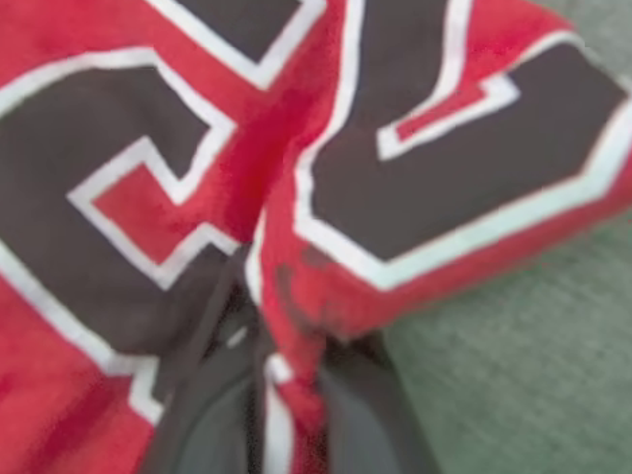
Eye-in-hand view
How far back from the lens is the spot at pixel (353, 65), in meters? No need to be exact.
0.09 meters
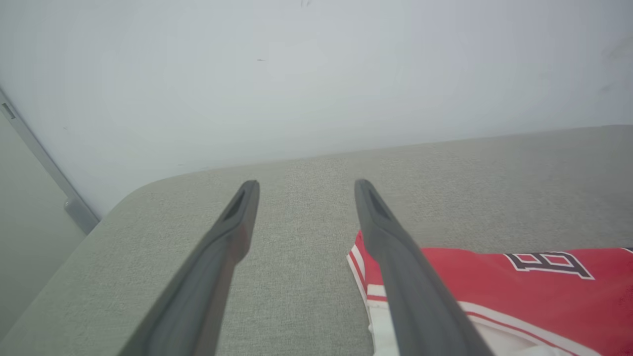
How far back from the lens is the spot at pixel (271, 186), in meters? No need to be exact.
0.39 meters
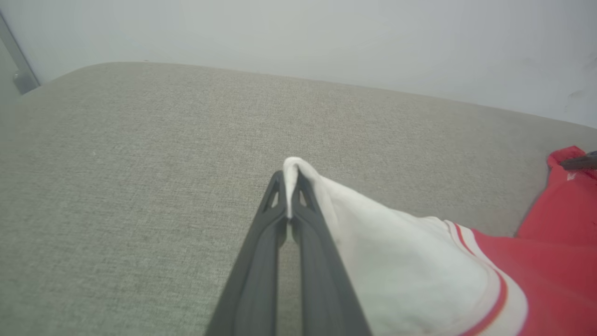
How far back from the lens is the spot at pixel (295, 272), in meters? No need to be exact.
0.15 meters
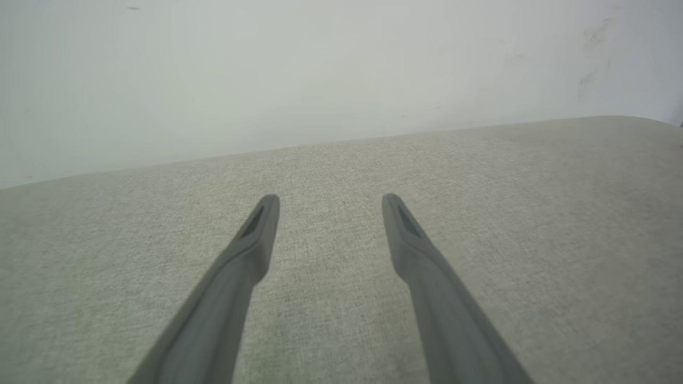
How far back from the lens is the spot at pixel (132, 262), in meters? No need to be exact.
0.17 meters
